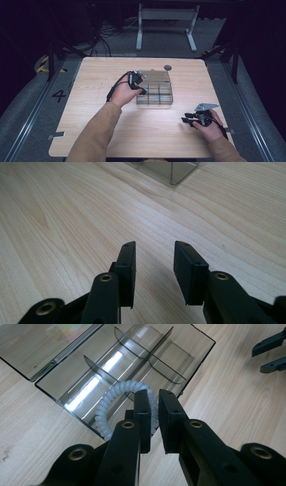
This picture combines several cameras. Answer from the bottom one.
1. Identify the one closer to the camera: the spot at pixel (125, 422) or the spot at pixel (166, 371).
spot at pixel (125, 422)
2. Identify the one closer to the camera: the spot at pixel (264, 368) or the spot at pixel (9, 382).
spot at pixel (9, 382)
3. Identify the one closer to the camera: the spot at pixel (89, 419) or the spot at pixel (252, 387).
spot at pixel (89, 419)
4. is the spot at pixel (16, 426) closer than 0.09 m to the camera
no
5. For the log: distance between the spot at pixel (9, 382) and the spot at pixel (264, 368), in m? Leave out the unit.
0.344
